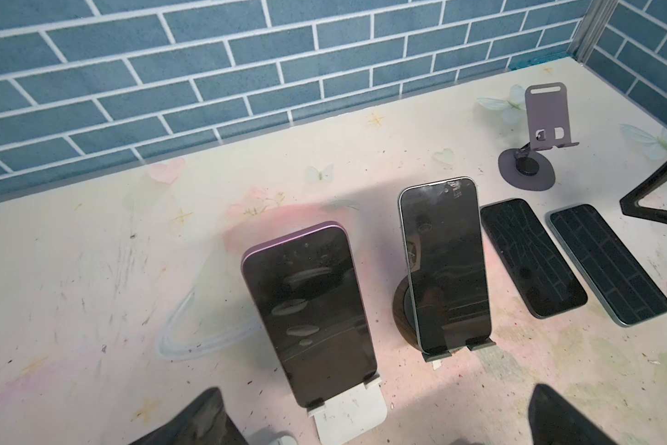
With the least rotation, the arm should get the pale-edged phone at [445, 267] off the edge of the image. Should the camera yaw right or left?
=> left
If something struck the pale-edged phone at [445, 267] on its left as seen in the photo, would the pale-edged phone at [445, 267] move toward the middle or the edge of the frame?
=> the edge
